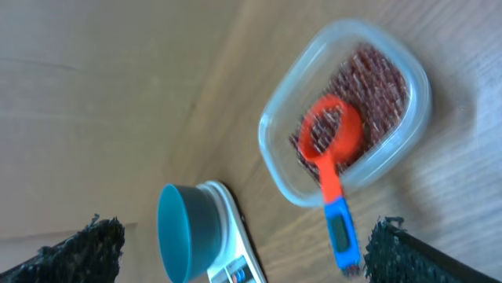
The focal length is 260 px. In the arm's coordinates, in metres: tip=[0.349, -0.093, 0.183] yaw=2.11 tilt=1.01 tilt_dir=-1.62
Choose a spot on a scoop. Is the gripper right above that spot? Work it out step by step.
Scoop: at (346, 141)
Spot straight below the gripper: (435, 191)
Gap right in the image: about -0.046 m
Gap up in the image: about 0.040 m
Image right, in the arm's axes = (cos(yaw), sin(yaw)) = (cos(2.11), sin(2.11)) = (-0.513, 0.858)
Image up, in the arm's axes = (-sin(yaw), cos(yaw)) = (-0.858, -0.513)
Move = gap right * image right + gap up * image up = -0.046 * (-0.513, 0.858) + 0.040 * (-0.858, -0.513) = (-0.011, -0.060) m
New position = tip + move = (0.349, -0.093) + (-0.011, -0.060) = (0.338, -0.153) m
Distance to move = sqrt((-0.011)^2 + (-0.060)^2) = 0.061 m
Lined up (within 0.02 m)? 0.061 >= 0.02, so no
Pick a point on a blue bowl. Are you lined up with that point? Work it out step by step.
Blue bowl: at (189, 228)
Spot straight below the gripper: (435, 191)
Gap right in the image: about -0.277 m
Gap up in the image: about -0.078 m
Image right, in the arm's axes = (cos(yaw), sin(yaw)) = (cos(2.11), sin(2.11)) = (-0.513, 0.858)
Image up, in the arm's axes = (-sin(yaw), cos(yaw)) = (-0.858, -0.513)
Move = gap right * image right + gap up * image up = -0.277 * (-0.513, 0.858) + (-0.078) * (-0.858, -0.513) = (0.209, -0.198) m
New position = tip + move = (0.349, -0.093) + (0.209, -0.198) = (0.558, -0.291) m
Distance to move = sqrt(0.209^2 + (-0.198)^2) = 0.288 m
Lined up (within 0.02 m)? 0.288 >= 0.02, so no
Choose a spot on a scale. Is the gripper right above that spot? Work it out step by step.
Scale: at (234, 268)
Spot straight below the gripper: (435, 191)
Gap right in the image: about -0.285 m
Gap up in the image: about -0.159 m
Image right, in the arm's axes = (cos(yaw), sin(yaw)) = (cos(2.11), sin(2.11)) = (-0.513, 0.858)
Image up, in the arm's axes = (-sin(yaw), cos(yaw)) = (-0.858, -0.513)
Move = gap right * image right + gap up * image up = -0.285 * (-0.513, 0.858) + (-0.159) * (-0.858, -0.513) = (0.283, -0.163) m
New position = tip + move = (0.349, -0.093) + (0.283, -0.163) = (0.632, -0.256) m
Distance to move = sqrt(0.283^2 + (-0.163)^2) = 0.327 m
Lined up (within 0.02 m)? 0.327 >= 0.02, so no
